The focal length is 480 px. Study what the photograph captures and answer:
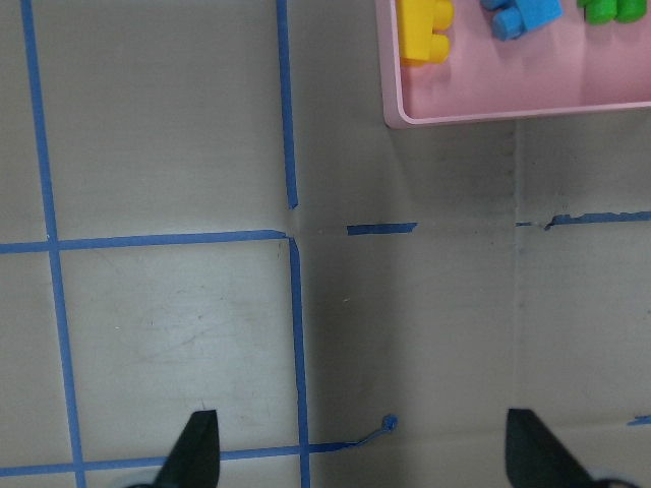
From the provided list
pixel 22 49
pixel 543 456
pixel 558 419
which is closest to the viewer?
pixel 543 456

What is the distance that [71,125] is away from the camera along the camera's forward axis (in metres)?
0.458

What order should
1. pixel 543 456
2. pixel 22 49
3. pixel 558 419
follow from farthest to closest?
pixel 558 419 → pixel 22 49 → pixel 543 456

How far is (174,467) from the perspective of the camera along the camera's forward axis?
0.111 meters

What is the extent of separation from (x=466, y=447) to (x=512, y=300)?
7.06 inches

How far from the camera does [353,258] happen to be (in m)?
0.501

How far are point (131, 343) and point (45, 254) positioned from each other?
123mm

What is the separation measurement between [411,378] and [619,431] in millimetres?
265

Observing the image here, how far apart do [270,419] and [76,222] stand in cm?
28.7

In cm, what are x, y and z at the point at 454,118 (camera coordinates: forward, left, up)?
(39.3, -9.9, 10.3)

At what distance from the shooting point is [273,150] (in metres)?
0.477

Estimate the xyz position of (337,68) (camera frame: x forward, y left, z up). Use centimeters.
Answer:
(46.9, -0.3, 17.2)

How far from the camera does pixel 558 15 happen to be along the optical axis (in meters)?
0.454

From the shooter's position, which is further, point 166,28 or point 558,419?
point 558,419

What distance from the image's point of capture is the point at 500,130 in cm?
49.2

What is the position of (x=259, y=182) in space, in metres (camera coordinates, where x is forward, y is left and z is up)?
(0.481, 0.075, 0.061)

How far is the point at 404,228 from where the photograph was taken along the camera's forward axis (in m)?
0.500

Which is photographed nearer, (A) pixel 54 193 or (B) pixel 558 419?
(A) pixel 54 193

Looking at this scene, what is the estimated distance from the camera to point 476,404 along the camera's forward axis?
539 millimetres

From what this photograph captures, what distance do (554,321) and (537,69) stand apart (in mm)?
272

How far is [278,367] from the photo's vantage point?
20.16 inches

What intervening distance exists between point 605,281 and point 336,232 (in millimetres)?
307
